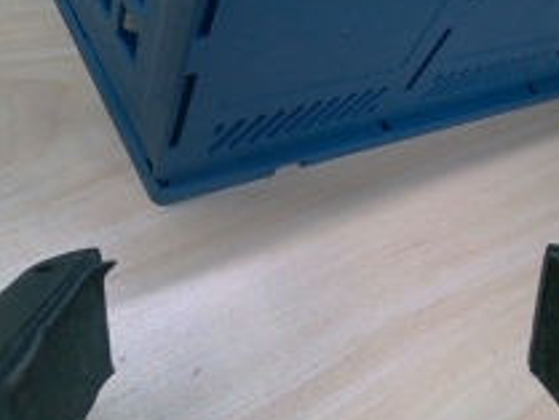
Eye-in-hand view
Q: Is point (504, 156) at a shallower depth than point (65, 175)? Yes or no?
A: No
Q: I want to know how far point (119, 12) is from the camera. Tell me briefly.
A: Point (119, 12) appears at a camera distance of 5.8 inches.
Q: In terms of depth, which comes first from the camera: point (426, 137) or point (116, 252)? Tell me briefly.
A: Between point (426, 137) and point (116, 252), the lens is nearest to point (116, 252).
Q: So how far away from us is point (110, 92) in this picture? Tell me briefly.
A: Point (110, 92) appears at a camera distance of 6.6 inches.
Q: Does point (332, 322) lie beyond 10 inches of the camera? Yes or no?
A: No
